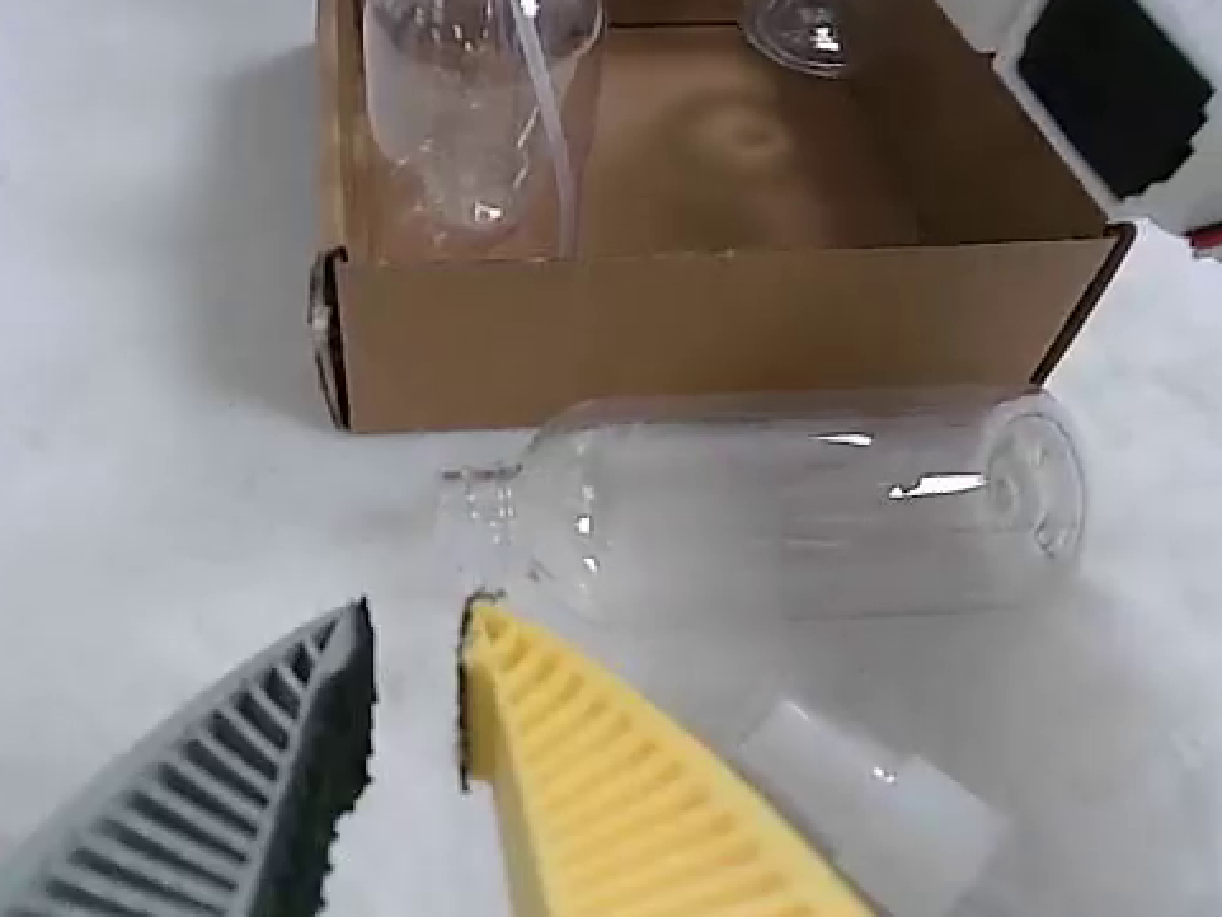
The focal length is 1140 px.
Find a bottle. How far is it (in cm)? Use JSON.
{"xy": [849, 504], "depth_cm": 23.3}
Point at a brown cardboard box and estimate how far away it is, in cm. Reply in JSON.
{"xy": [877, 227], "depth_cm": 29.6}
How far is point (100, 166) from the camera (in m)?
0.302
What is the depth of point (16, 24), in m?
0.343
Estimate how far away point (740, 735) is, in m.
0.208
